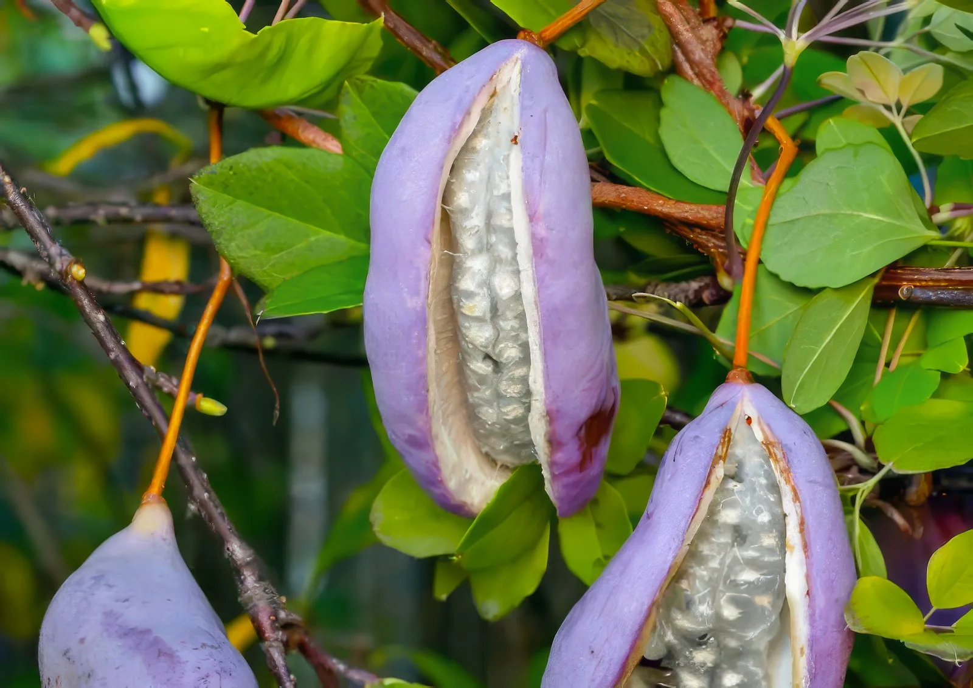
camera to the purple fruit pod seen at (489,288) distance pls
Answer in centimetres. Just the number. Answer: 22.5
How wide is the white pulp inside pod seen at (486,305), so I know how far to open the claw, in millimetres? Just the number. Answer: 22
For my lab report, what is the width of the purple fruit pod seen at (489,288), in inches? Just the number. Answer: 1.7
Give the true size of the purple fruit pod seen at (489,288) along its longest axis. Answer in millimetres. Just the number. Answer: 84
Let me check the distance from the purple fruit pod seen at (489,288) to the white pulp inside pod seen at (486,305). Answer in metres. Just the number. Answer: 0.003
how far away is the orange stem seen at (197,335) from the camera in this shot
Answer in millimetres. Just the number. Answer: 244
